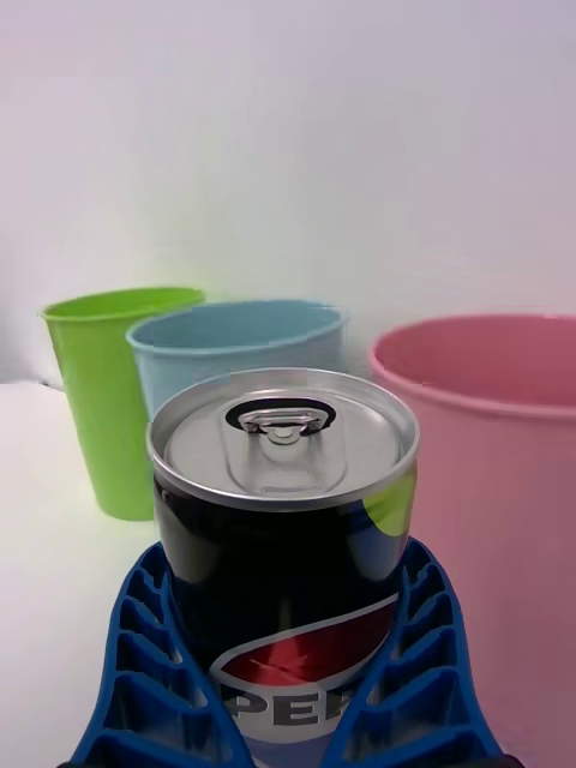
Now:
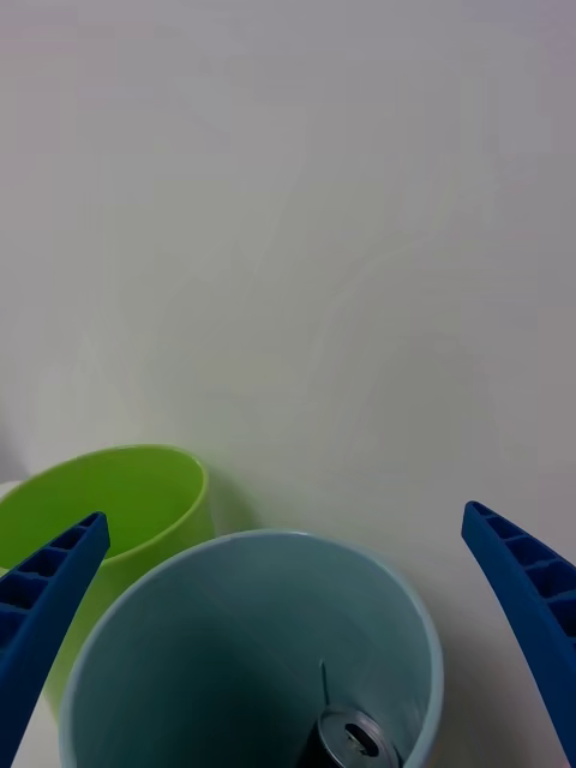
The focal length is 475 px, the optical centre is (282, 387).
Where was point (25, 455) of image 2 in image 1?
[36, 348]
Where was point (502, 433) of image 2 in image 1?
[390, 209]
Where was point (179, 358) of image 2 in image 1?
[184, 211]
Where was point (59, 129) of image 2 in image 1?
[97, 40]
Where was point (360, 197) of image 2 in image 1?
[309, 66]
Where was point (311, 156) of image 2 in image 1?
[280, 43]
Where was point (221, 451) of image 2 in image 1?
[213, 281]
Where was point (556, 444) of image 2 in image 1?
[418, 209]
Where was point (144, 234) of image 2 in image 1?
[162, 117]
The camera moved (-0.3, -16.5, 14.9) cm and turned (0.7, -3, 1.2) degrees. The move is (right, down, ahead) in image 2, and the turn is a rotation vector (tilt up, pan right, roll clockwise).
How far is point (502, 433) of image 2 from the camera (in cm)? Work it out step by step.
Same point in image 1: (390, 209)
Lens distortion: small
Corrected for the turn = (390, 209) rotated by (-0.7, 3, -1.2) degrees = (412, 211)
Parallax in y = 211 - 433 = -222 px
Pixels from centre = 211 - 387 = -176 px
Depth = (focal length · move down - pixels from centre · move ahead) / parallax = (475 · (-16.5) - (-176) · 14.9) / (-222) = (-7837.5 - (-2622.4)) / (-222) = -5215.1 / (-222) = 23.5 cm
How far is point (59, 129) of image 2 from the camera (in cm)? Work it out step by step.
Same point in image 1: (97, 40)
Lens distortion: too large to triangulate
Depth ≈ 38.9 cm
